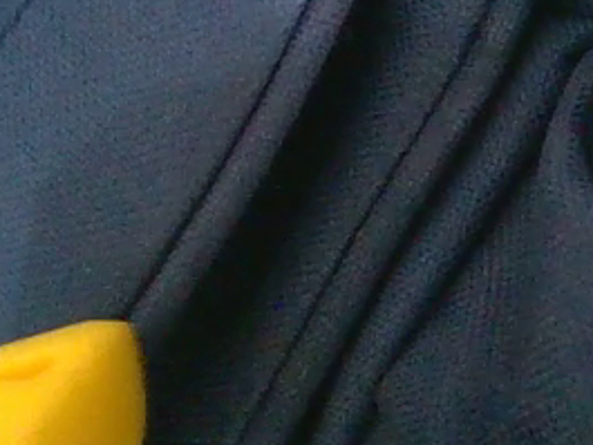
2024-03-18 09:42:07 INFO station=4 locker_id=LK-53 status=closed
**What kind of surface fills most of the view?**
Most of the view is filled with dark, woven-looking fabric that has folds in it.

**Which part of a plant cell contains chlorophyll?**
The chloroplast

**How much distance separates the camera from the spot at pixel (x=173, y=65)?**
9.9 cm

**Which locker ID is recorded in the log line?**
LK-53

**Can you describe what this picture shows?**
It is a close-up of dark navy or grey fabric with several diagonal folds and seam-like lines, with a smooth yellow object poking in at the lower left corner.

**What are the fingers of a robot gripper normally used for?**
Grasping and holding objects

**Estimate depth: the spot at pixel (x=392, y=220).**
10.8 cm

